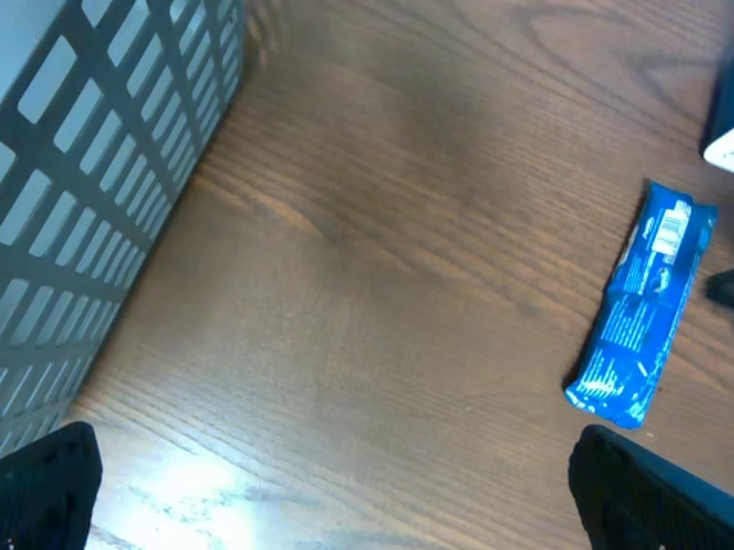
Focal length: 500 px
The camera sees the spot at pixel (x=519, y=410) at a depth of 39 centimeters.
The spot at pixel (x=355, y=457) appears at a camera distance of 36 centimeters.
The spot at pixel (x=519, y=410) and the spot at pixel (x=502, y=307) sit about 8 centimeters from each other.
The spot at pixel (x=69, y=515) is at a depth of 9 centimeters.
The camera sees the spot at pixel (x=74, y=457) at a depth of 9 centimeters.
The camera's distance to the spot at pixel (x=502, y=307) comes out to 40 centimeters.
